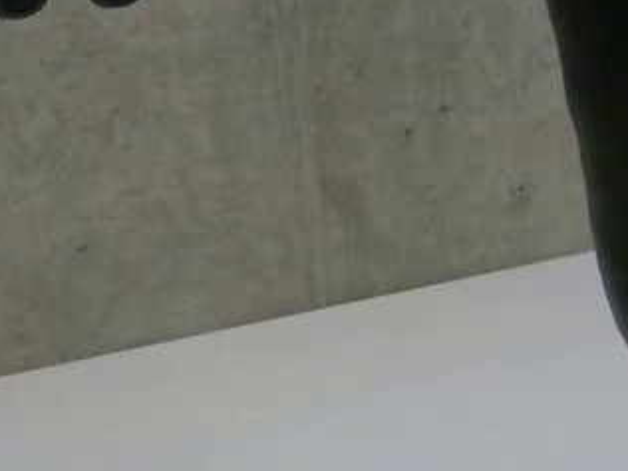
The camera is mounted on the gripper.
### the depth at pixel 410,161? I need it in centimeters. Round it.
74 centimeters

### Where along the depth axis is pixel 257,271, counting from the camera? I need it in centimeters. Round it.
72 centimeters

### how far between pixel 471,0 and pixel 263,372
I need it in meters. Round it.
0.38 meters

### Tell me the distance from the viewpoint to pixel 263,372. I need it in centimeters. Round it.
62 centimeters

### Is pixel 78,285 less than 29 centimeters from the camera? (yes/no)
no

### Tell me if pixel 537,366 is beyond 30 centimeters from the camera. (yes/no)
yes

